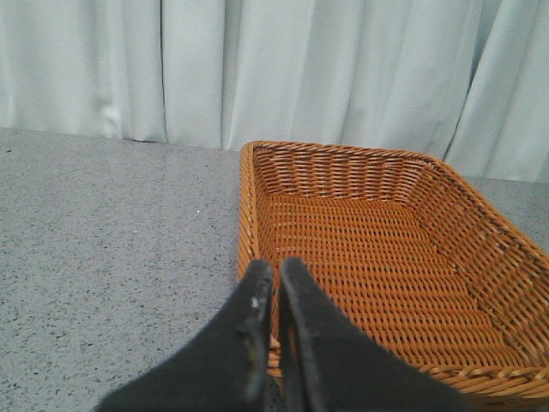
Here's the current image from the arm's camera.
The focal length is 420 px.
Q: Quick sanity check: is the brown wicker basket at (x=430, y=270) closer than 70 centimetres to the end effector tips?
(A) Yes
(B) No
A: A
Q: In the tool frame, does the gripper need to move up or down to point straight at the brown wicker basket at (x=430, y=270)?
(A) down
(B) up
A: A
